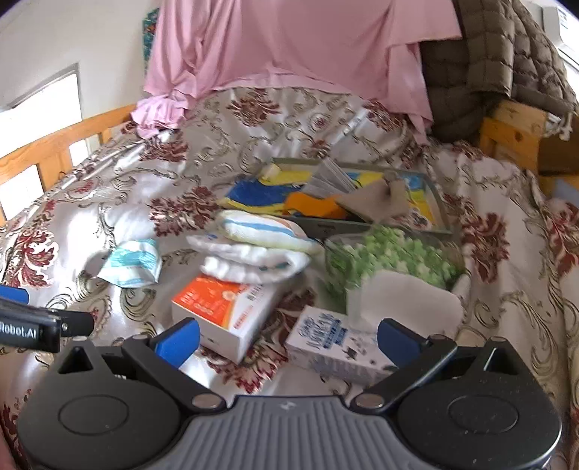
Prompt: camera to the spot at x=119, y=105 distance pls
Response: Maybe 112.8 centimeters.

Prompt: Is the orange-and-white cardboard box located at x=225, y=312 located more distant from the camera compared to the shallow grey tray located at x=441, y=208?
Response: No

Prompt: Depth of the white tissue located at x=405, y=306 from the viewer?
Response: That's 22.4 centimeters.

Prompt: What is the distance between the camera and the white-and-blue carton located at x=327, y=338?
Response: Estimated at 23.7 centimeters.

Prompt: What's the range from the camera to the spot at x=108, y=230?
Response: Roughly 34.6 centimeters.

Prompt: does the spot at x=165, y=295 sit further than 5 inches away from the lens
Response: Yes

